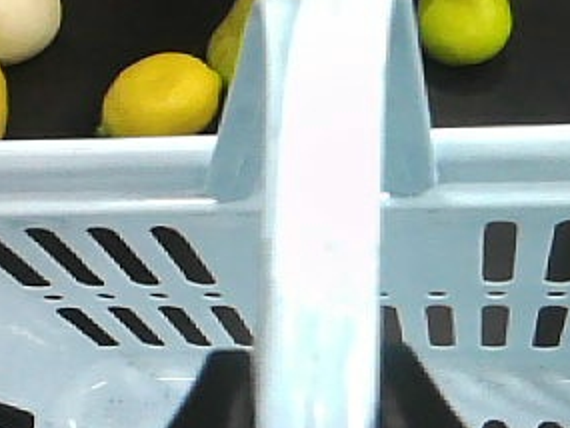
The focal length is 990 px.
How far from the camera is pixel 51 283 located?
295 millimetres

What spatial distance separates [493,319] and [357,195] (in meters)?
0.218

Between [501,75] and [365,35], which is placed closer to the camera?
[365,35]

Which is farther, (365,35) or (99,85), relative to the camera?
(99,85)

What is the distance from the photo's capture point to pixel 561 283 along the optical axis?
282 mm

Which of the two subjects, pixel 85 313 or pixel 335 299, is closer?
pixel 335 299

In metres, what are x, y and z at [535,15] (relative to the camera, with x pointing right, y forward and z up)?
(0.196, 0.763, 0.156)

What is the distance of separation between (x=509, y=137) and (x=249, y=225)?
0.232ft

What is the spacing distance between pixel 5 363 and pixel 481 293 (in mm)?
152

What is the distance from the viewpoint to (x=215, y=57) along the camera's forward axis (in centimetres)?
69.8

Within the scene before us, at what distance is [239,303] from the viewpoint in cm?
29.8

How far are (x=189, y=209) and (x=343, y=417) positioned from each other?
0.146m

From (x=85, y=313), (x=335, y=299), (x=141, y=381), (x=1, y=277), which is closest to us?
(x=335, y=299)

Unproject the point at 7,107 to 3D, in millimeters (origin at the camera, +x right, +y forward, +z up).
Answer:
(-200, 716, 77)

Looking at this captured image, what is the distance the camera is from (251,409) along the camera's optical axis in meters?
0.101

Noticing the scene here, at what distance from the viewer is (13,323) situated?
31.2cm

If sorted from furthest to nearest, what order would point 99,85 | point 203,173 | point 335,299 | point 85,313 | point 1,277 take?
point 99,85 > point 85,313 > point 1,277 > point 203,173 > point 335,299

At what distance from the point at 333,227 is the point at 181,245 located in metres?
0.163

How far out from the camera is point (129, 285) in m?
0.289

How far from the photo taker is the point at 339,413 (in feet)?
0.331

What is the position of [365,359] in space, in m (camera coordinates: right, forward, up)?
(0.008, 0.104, -0.015)

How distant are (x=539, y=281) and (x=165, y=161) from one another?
4.35 inches

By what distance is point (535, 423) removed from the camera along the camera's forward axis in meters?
0.334
